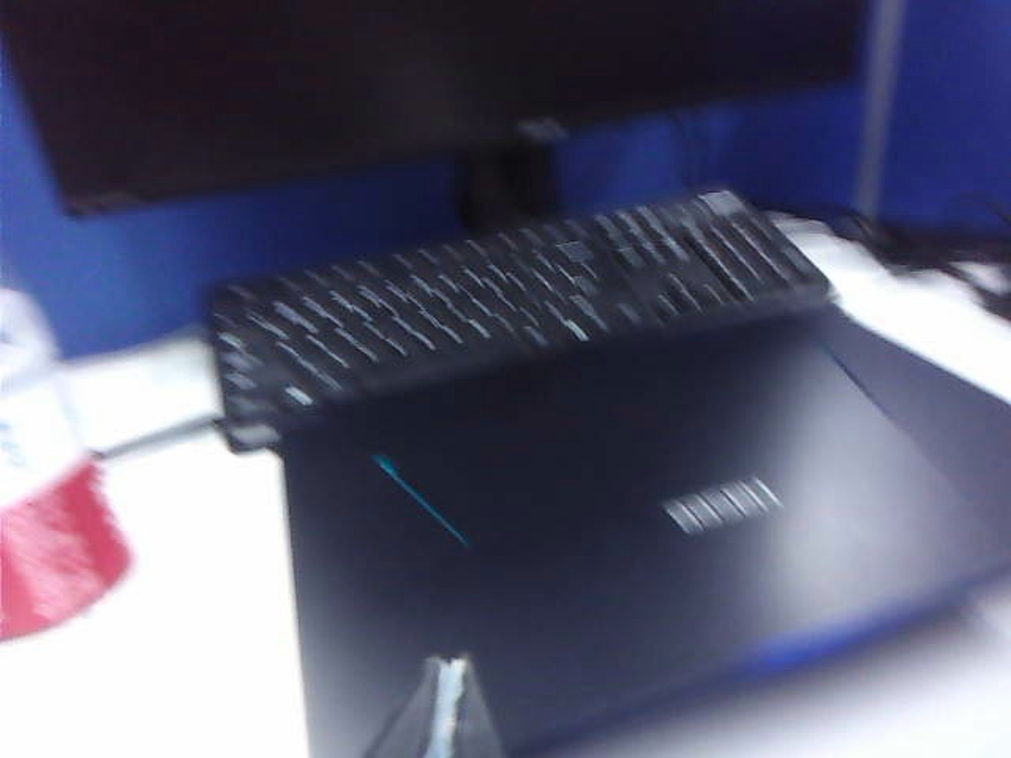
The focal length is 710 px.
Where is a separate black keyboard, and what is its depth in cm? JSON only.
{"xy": [318, 338], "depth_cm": 47.3}
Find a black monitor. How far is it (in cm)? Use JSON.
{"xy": [160, 98], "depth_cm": 41.1}
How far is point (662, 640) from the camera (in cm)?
24.8
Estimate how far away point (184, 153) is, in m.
0.429
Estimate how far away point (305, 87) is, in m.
0.440
